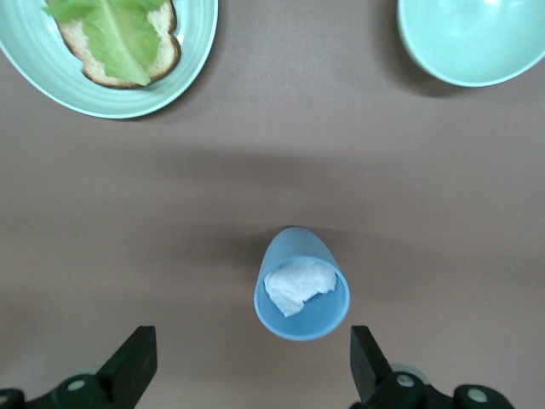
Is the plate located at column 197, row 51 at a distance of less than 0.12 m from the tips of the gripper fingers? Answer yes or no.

No

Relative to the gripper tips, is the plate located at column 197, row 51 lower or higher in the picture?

Higher

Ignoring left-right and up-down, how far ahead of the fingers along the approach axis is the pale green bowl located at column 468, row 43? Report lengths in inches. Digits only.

6.0

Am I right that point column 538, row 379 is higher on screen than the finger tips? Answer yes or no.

No

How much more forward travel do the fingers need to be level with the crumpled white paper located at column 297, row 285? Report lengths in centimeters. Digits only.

15.8

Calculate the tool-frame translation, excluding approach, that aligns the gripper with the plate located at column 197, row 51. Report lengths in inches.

left by 2.4 and up by 7.6

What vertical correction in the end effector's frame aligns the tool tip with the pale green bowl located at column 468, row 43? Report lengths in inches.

up by 7.9

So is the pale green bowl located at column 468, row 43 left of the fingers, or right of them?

right

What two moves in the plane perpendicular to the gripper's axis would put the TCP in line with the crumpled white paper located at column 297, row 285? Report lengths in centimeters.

right by 3.2 and down by 2.8

